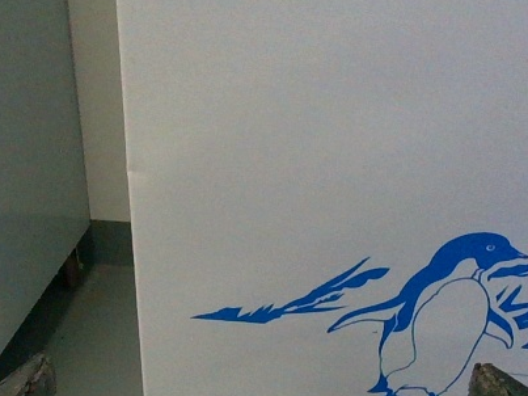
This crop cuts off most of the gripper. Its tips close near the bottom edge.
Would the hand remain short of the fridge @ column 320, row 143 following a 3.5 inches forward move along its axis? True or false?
True
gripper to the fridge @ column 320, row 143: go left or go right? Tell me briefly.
Pretty sure it's right.
